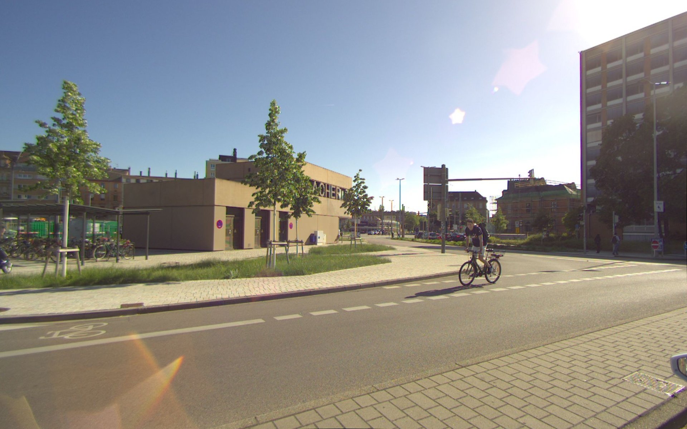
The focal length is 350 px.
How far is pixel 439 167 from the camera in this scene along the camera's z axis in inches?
1023

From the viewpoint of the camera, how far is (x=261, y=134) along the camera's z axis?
13.1 metres

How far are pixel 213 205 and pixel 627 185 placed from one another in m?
47.6

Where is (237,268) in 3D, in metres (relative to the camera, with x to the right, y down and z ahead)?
(-3.50, 1.59, 11.37)

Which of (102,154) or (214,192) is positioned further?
(214,192)

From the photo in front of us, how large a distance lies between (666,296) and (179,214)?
959 inches

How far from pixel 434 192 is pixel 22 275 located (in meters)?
22.6

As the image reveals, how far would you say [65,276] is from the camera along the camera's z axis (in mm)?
9881

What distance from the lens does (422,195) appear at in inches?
1016

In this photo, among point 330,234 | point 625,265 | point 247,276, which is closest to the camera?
point 247,276

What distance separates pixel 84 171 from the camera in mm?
11126

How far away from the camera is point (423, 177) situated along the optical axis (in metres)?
25.9

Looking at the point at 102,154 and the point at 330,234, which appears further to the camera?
the point at 330,234

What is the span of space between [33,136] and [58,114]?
103cm

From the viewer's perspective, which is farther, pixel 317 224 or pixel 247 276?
pixel 317 224

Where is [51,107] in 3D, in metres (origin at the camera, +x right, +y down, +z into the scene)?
(-8.67, -3.11, 10.36)

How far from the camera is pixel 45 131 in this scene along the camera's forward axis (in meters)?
10.4

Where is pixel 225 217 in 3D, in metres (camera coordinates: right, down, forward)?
(-8.24, 0.01, 24.11)

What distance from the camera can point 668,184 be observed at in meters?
37.8

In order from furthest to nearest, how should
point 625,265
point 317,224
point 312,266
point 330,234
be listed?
point 330,234, point 317,224, point 625,265, point 312,266

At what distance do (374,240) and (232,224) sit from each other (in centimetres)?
1319

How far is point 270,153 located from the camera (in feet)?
42.3

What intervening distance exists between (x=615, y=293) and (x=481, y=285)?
2.76 metres
